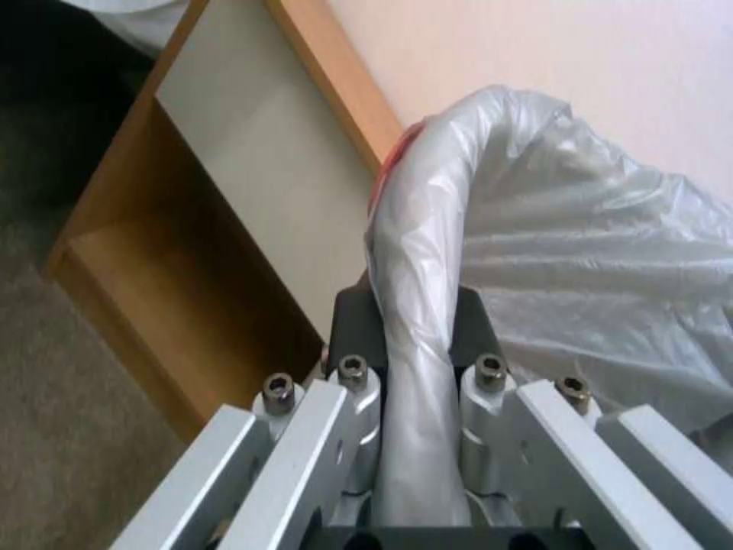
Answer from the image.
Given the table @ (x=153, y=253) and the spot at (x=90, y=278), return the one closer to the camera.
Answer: The spot at (x=90, y=278)
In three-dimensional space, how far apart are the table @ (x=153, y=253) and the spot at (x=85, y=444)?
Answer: 22.5 centimetres
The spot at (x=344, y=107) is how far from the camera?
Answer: 36.2 centimetres
